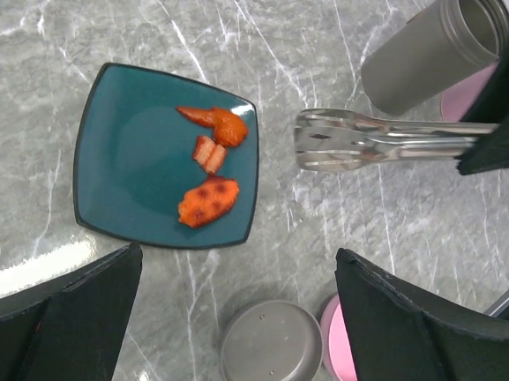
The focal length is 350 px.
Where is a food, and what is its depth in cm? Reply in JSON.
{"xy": [208, 202], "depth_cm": 35.4}
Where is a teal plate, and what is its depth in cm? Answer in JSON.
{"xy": [135, 168], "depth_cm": 34.7}
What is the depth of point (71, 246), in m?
0.323
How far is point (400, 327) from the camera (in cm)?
8.5
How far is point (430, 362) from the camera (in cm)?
7.0
